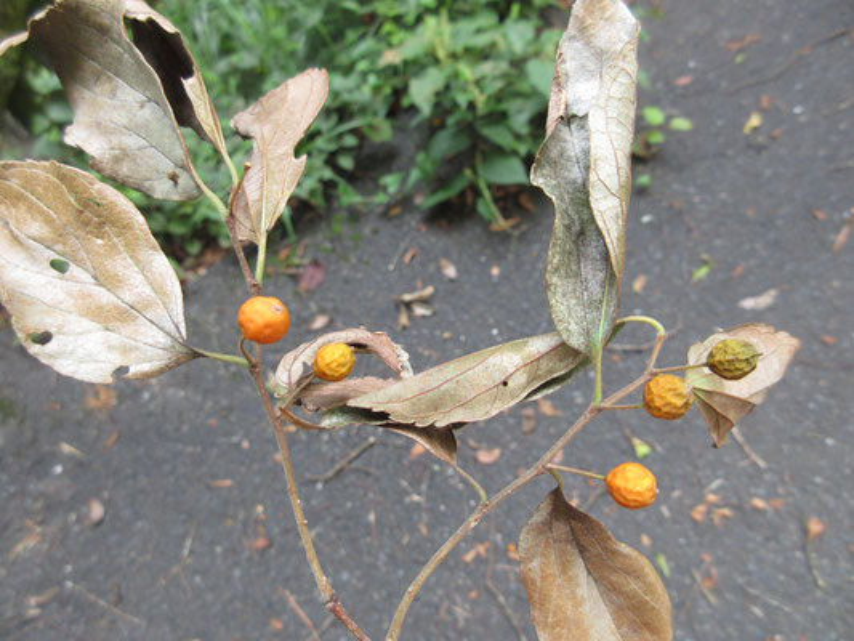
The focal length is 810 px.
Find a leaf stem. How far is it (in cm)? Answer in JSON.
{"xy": [221, 356], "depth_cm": 13.3}
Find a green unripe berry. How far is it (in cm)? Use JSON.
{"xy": [733, 358], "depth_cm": 11.6}
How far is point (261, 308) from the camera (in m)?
0.119
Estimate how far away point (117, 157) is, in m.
0.126
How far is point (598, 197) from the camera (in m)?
0.114
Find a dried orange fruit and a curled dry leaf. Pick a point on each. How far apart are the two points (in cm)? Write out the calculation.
Dried orange fruit: at (632, 486), depth ≈ 12.5 cm
Curled dry leaf: at (475, 383), depth ≈ 12.1 cm
Gap in the image plane ≈ 2.9 cm
Depth gap = 12.5 - 12.1 = 0.4 cm
Distance = sqrt(gap in the image plane^2 + depth gap^2) = sqrt(2.9^2 + 0.4^2) = 2.9 cm
